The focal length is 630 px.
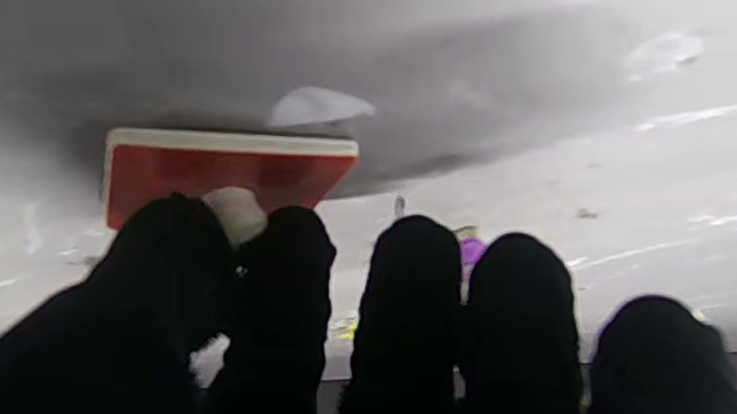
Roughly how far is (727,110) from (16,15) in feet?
0.38

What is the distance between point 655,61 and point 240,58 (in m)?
0.06

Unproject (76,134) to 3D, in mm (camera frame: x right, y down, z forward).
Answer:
(-51, -13, 105)

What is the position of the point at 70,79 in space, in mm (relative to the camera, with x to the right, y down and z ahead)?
(-44, -19, 91)

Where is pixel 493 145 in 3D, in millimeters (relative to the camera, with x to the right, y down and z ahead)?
(23, -11, 124)

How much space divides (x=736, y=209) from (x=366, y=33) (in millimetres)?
125

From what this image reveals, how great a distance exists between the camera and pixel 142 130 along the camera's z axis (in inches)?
4.13

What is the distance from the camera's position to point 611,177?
0.14m

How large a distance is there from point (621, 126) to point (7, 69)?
0.340ft

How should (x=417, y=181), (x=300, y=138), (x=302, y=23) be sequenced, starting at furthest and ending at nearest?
(x=417, y=181), (x=300, y=138), (x=302, y=23)

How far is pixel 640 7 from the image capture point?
0.298 feet

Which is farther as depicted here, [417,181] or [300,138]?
[417,181]

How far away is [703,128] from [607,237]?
0.06 meters

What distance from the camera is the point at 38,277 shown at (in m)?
0.18

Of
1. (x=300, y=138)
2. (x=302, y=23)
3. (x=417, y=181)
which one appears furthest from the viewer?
(x=417, y=181)

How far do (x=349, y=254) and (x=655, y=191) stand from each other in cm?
7.7

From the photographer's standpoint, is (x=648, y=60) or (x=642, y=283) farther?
(x=642, y=283)

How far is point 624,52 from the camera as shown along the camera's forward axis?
0.10 m

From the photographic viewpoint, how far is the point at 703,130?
0.13 metres

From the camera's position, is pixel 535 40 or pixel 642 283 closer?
pixel 535 40

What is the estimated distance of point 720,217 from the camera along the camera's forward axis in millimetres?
174

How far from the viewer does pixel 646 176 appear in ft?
0.47

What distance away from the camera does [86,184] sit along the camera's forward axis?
0.406 ft
